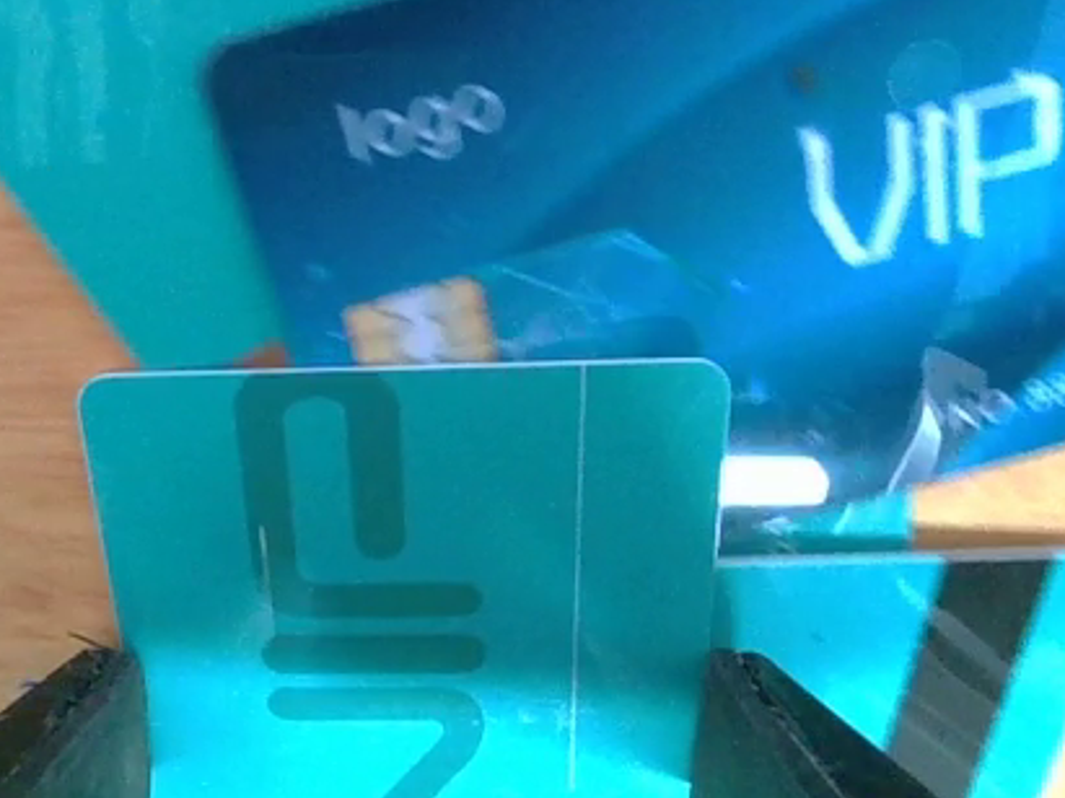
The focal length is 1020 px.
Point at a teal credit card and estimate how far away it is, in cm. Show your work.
Pixel: (415, 592)
Endpoints: (146, 674), (701, 668)
Apparent size = sqrt((701 - 146)**2 + (674 - 668)**2) = 555 px
True size ~ 5.1 cm
Distance = focal length * true size / apparent size = 1020 * 5.1 / 555 = 9.4 cm
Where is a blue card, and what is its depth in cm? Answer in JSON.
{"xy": [825, 138], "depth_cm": 8.0}
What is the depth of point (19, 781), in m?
0.07
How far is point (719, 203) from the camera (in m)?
0.08
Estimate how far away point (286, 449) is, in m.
0.09
